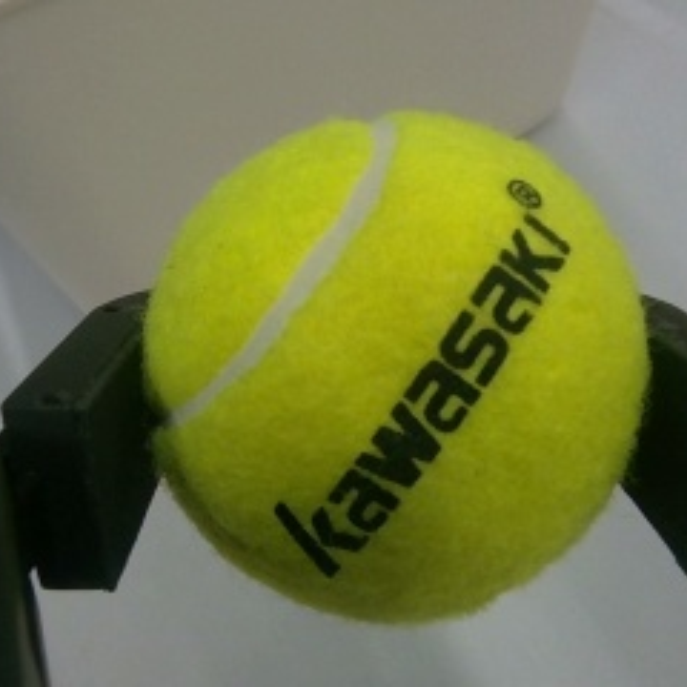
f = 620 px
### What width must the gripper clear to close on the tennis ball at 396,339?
roughly 2.4in

